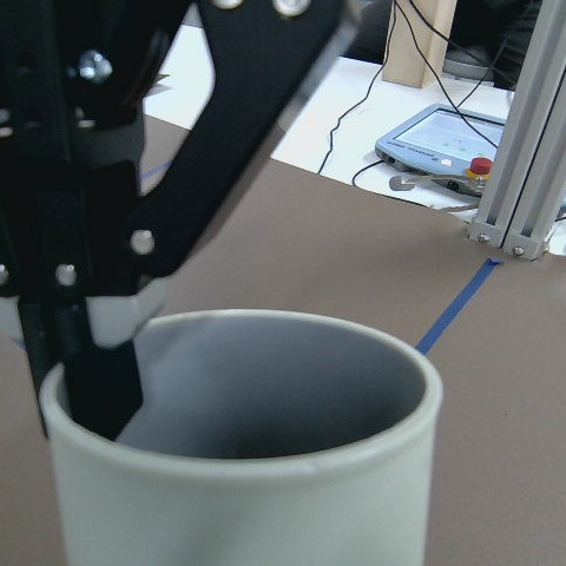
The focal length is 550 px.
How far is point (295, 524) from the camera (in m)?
0.098
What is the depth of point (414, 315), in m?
0.472
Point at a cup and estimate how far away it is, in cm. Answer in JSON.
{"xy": [277, 445], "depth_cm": 17.0}
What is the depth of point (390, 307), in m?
0.481
